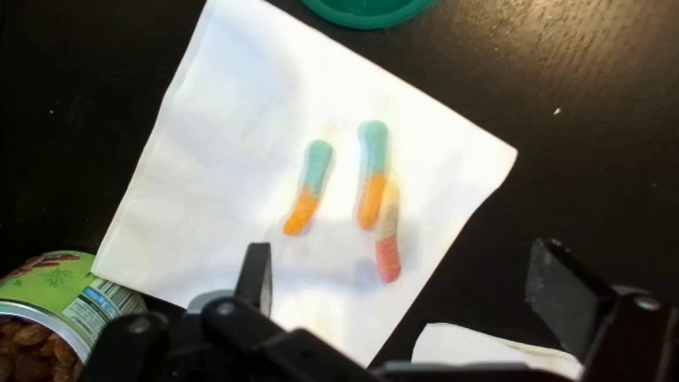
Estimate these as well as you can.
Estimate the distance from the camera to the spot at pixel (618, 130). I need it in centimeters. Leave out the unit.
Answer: 24.5
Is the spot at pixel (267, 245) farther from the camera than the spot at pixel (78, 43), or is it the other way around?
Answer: spot at pixel (78, 43)
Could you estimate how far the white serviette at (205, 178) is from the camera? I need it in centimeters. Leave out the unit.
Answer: 25.1
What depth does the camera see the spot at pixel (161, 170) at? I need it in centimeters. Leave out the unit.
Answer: 25.0
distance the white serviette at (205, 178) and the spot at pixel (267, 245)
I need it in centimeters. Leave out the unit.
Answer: 11.4
